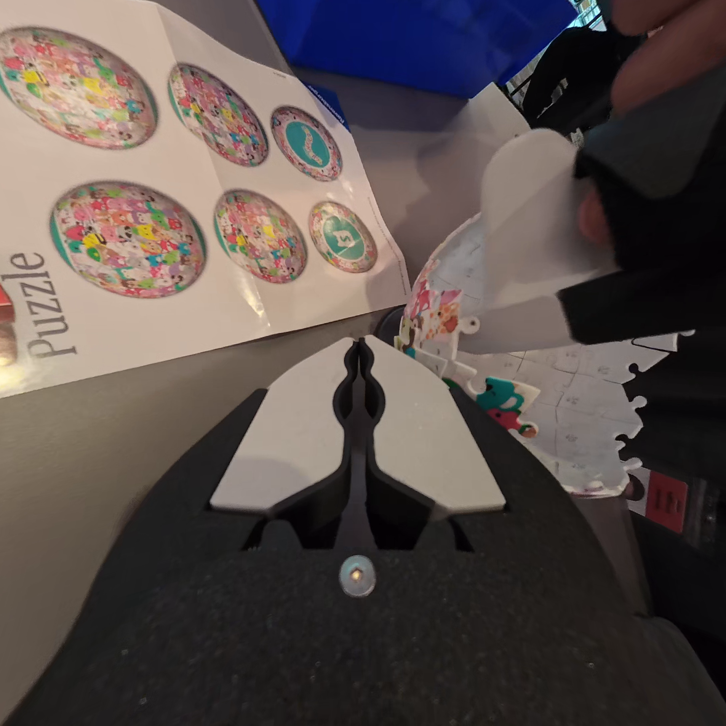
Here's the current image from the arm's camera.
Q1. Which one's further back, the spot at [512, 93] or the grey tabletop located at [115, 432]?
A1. The spot at [512, 93] sits farther back.

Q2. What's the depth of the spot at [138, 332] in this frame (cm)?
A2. Approximately 10.7 centimeters.

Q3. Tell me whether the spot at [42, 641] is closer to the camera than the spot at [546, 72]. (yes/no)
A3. yes

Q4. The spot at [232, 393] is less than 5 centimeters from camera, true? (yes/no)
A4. no

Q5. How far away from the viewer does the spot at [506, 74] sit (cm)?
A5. Estimated at 32.6 centimeters.

